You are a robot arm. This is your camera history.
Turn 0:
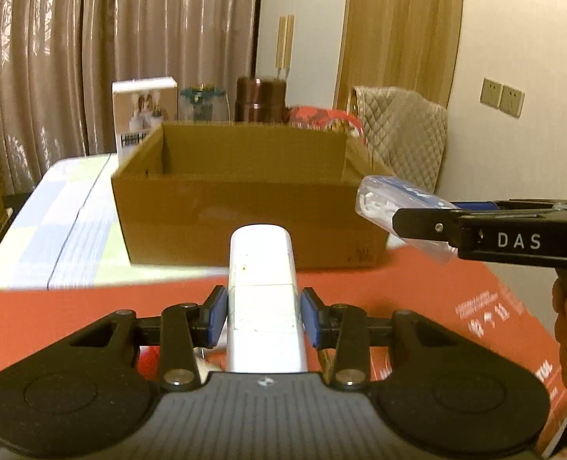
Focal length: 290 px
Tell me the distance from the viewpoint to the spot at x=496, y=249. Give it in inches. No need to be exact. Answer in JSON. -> {"result_in": 4}
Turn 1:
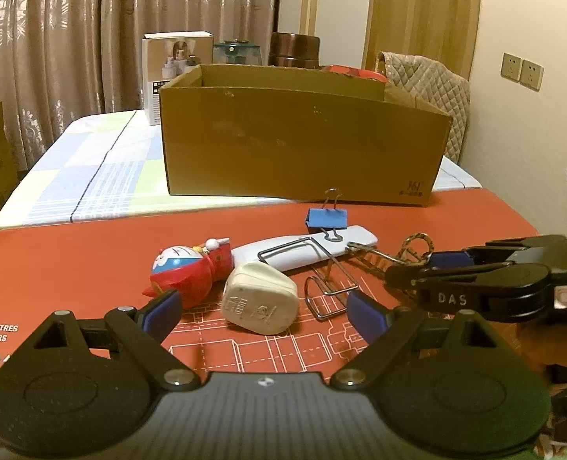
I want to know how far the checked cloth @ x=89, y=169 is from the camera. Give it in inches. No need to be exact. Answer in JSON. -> {"result_in": 14}
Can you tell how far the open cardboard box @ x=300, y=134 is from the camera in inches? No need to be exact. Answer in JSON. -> {"result_in": 12}
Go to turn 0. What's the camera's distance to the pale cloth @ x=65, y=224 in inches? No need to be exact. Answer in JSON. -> {"result_in": 15}
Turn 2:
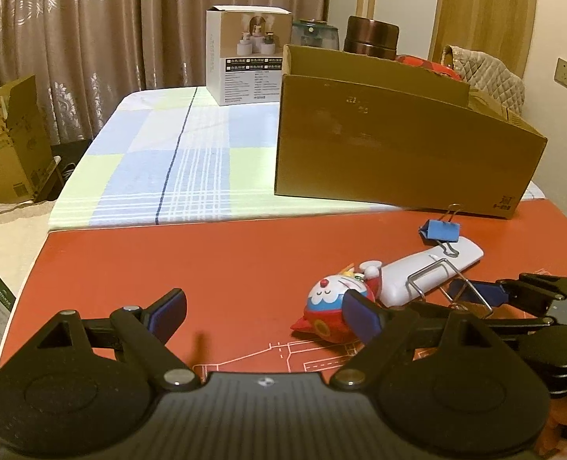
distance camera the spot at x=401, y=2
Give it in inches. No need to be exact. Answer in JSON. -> {"result_in": 26}
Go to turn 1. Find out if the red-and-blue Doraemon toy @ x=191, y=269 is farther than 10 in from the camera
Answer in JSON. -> {"result": false}
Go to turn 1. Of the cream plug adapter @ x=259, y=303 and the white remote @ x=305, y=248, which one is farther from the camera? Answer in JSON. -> {"result": "white remote"}
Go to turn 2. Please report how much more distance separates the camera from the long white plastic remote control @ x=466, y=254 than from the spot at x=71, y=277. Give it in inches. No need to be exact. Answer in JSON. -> {"result_in": 2}
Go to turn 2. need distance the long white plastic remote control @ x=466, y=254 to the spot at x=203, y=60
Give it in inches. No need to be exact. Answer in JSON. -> {"result_in": 54}
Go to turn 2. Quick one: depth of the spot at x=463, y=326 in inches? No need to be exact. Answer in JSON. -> {"result_in": 3}
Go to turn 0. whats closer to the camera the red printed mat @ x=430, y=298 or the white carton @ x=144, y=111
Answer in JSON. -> {"result": "red printed mat"}
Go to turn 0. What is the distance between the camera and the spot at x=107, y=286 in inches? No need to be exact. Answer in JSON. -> {"result_in": 12}
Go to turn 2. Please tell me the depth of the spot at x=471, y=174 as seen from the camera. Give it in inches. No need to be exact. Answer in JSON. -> {"result_in": 11}
